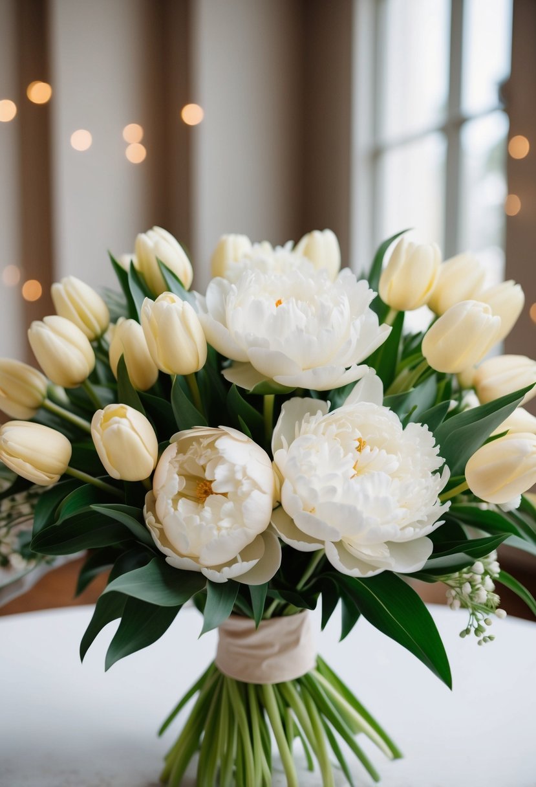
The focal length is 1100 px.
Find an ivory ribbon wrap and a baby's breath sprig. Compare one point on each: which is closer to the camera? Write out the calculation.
Ivory ribbon wrap: pixel (266, 648), depth ≈ 88.0 cm
Baby's breath sprig: pixel (476, 596), depth ≈ 76.2 cm
Compare the depths: 76.2 < 88.0
Closer to the camera: baby's breath sprig
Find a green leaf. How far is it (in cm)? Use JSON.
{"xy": [399, 617], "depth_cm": 74.9}
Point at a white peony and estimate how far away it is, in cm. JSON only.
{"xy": [357, 483], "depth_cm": 70.6}
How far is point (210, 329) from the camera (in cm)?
76.3
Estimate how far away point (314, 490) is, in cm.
69.9
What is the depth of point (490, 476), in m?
0.734
